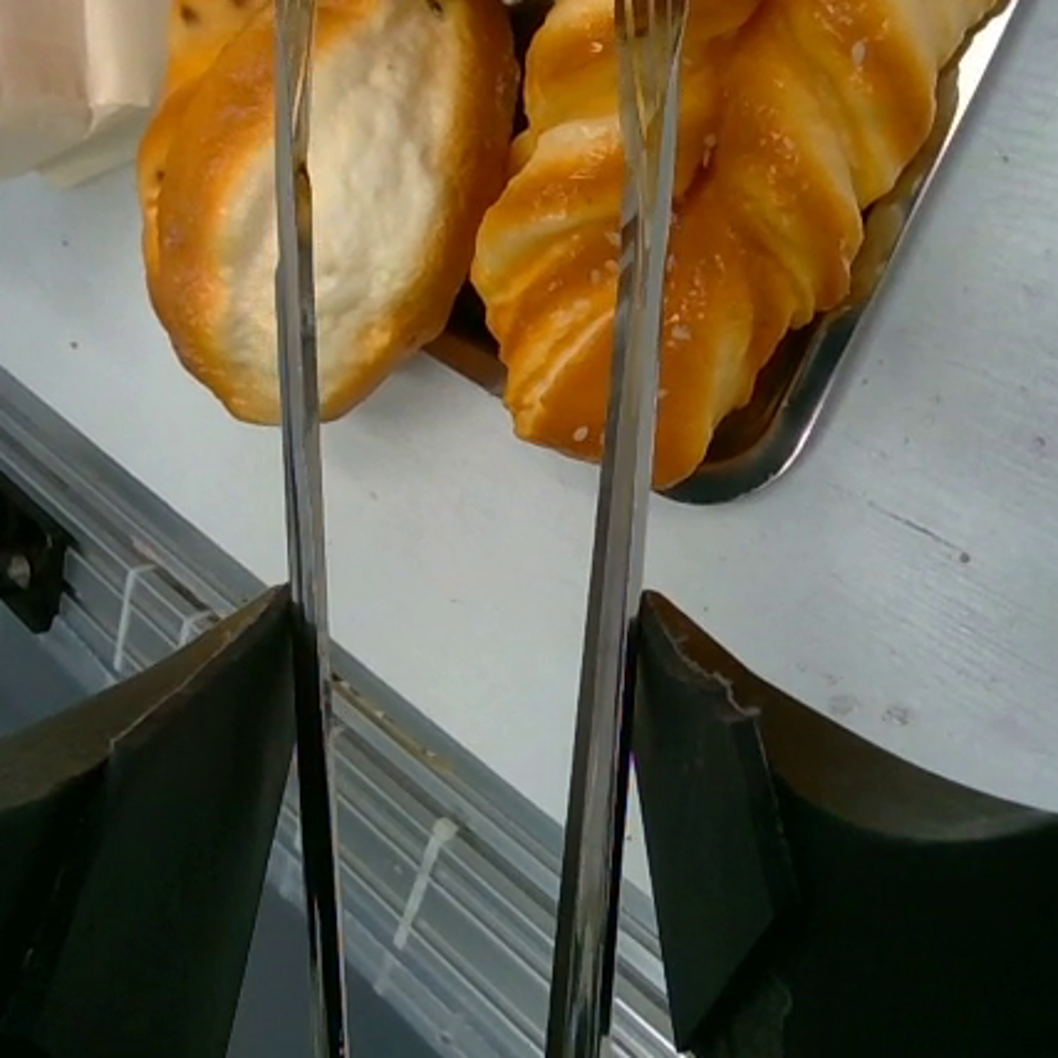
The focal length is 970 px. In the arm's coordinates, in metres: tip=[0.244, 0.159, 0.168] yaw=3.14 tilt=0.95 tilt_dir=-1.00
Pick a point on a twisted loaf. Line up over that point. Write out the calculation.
Twisted loaf: at (751, 137)
Spot straight below the gripper: (823, 500)
Error right in the image: about -0.003 m
Error up in the image: about 0.090 m
Image right, in the arm's axes = (cos(yaw), sin(yaw)) = (cos(3.14), sin(3.14)) = (-1.000, 0.002)
Image up, in the arm's axes = (-sin(yaw), cos(yaw)) = (-0.002, -1.000)
Move = error right * image right + error up * image up = -0.003 * (-1.000, 0.002) + 0.090 * (-0.002, -1.000) = (0.003, -0.090) m
Goal = tip + move = (0.244, 0.159) + (0.003, -0.090) = (0.247, 0.069) m
Length of the move = sqrt(0.003^2 + (-0.090)^2) = 0.090 m
Lined up before the move (within 0.02 m)? 0.090 >= 0.02, so no
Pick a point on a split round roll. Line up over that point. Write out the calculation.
Split round roll: at (348, 162)
Spot straight below the gripper: (823, 500)
Error right in the image: about -0.104 m
Error up in the image: about 0.091 m
Image right, in the arm's axes = (cos(yaw), sin(yaw)) = (cos(3.14), sin(3.14)) = (-1.000, 0.002)
Image up, in the arm's axes = (-sin(yaw), cos(yaw)) = (-0.002, -1.000)
Move = error right * image right + error up * image up = -0.104 * (-1.000, 0.002) + 0.091 * (-0.002, -1.000) = (0.104, -0.091) m
Goal = tip + move = (0.244, 0.159) + (0.104, -0.091) = (0.348, 0.068) m
Length of the move = sqrt(0.104^2 + (-0.091)^2) = 0.138 m
Lined up before the move (within 0.02 m)? 0.138 >= 0.02, so no
